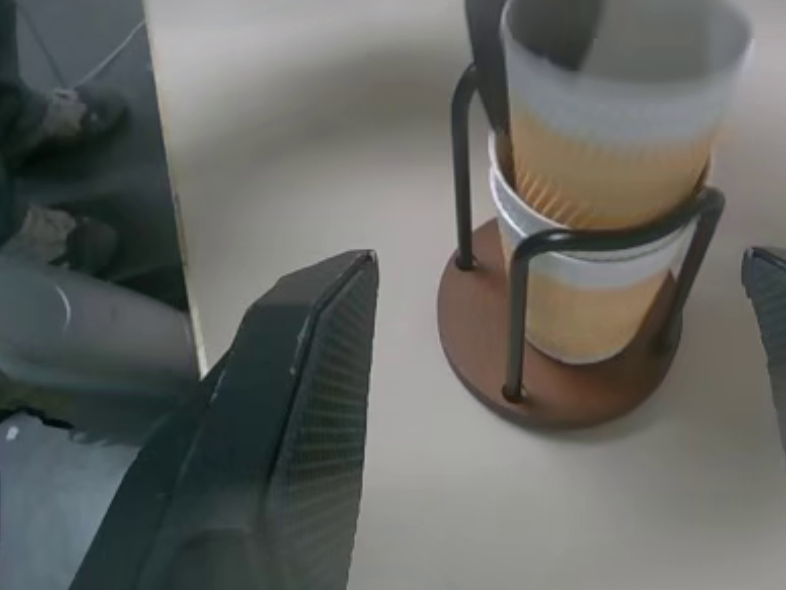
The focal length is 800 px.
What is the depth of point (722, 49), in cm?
21.5
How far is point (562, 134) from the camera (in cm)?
22.3
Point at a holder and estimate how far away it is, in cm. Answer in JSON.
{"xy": [529, 388], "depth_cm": 33.3}
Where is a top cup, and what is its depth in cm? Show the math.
Pixel: (614, 138)
Endpoints: (510, 104), (732, 85)
Size in the image = sqrt((732 - 510)^2 + (104 - 85)^2) = 223 px
Physical size: about 6.2 cm
Distance = focal length * physical size / size in the image = 800 * 6.2 / 223 = 22.2 cm
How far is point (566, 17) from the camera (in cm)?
22.8
